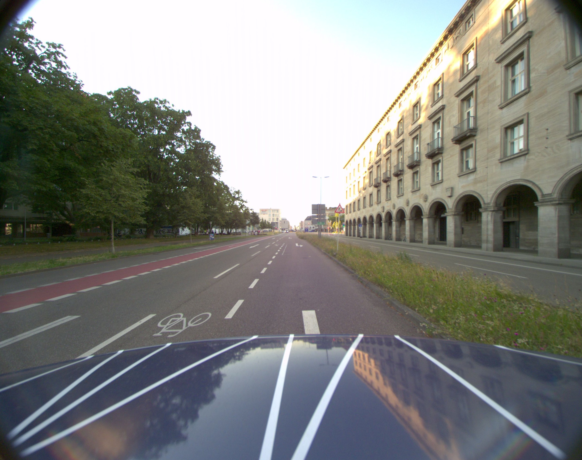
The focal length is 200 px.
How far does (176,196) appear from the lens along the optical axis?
997 inches

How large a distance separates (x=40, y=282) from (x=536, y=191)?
24.7 m

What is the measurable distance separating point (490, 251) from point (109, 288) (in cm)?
2234

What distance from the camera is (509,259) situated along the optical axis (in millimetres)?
12335

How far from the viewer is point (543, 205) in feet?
39.0

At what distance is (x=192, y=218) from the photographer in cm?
2392

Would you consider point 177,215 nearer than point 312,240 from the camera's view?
No

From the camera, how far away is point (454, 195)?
18.7m

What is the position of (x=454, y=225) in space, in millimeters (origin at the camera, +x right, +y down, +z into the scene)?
(14884, -647, 18708)

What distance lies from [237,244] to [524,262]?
981 inches

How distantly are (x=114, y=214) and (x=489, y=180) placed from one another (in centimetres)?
2669

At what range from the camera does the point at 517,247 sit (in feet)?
54.2

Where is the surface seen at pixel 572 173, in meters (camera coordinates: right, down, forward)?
(14.66, -3.10, 10.68)

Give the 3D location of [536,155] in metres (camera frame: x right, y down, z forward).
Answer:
(14.76, -4.62, 12.34)

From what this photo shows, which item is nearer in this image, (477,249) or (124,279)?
(124,279)

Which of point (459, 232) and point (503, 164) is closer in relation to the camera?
point (503, 164)

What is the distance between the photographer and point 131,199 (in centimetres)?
1393

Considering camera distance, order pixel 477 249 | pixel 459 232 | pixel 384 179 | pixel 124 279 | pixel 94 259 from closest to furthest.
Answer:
pixel 124 279, pixel 94 259, pixel 477 249, pixel 459 232, pixel 384 179

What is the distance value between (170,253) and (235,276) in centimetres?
1212

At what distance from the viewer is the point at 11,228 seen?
41.0 meters

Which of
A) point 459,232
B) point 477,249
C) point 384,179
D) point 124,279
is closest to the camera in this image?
point 124,279

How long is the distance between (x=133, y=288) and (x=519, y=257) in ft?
65.3

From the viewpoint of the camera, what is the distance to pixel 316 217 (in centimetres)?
2916
